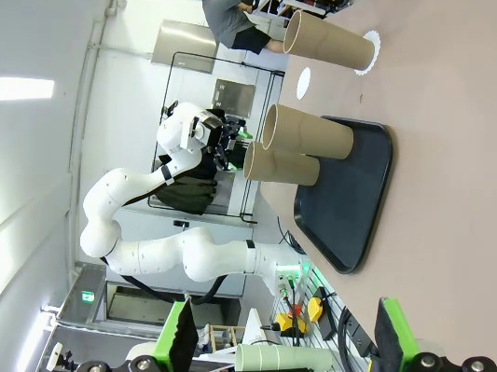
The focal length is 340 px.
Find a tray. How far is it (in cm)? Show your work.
Location: (336, 211)
Endpoints: (322, 252), (362, 121)
Span in pixels = √((362 − 322)² + (252 − 121)²) = 137 px
Actual span ≈ 26.4 cm
Distance from the camera = focal length × actual span ÷ span in pixels = 340 × 26.4 ÷ 137 = 65.5 cm
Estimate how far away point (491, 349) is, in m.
0.277
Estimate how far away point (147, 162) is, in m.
4.102
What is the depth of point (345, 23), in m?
0.703
